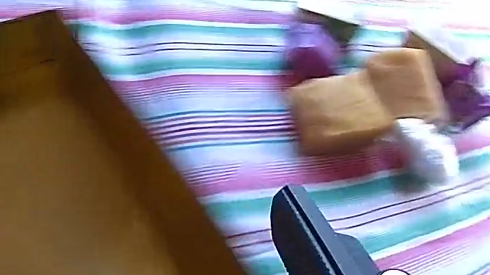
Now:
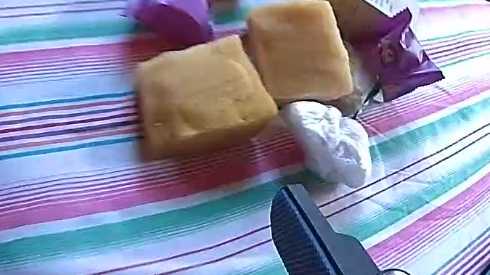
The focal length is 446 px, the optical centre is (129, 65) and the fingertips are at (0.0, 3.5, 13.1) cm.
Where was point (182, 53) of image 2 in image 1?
[324, 80]
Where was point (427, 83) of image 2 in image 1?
out of view
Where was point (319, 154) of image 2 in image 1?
[416, 162]
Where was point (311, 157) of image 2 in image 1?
[411, 163]
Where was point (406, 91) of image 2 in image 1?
[476, 120]
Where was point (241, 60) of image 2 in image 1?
[366, 87]
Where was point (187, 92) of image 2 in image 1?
[330, 107]
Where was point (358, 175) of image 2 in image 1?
[444, 179]
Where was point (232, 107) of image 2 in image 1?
[362, 118]
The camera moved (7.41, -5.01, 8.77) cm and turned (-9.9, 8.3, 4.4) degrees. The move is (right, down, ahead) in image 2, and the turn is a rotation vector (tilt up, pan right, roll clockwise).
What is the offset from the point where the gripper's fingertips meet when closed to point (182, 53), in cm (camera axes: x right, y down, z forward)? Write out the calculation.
Match in image 1: (324, 80)
Lens distortion: too large to triangulate
Depth by eye ≈ 25.4 cm
Right of the camera = (x - centre x) × depth / focal length = (182 - 129) × 25.4 / 446 = 3.0 cm
Down from the camera = (y - centre y) × depth / focal length = (53 - 65) × 25.4 / 446 = -0.7 cm
From the fingertips = (right, down, depth) - fingertips = (3.0, -0.7, 25.4) - (0.0, 3.5, 13.1) = (3.0, -4.2, 12.3) cm
Between the fingers? no
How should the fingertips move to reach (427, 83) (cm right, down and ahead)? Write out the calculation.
Match in image 1: out of view, so can't triangulate
Depth by eye ≈ 27.1 cm
Right of the camera ≈ 21.6 cm
Down from the camera ≈ 1.2 cm
From the fingertips = (right, down, depth) - fingertips = (21.6, 1.2, 27.1) - (0.0, 3.5, 13.1) = (21.6, -2.3, 14.0) cm
Between the fingers? no
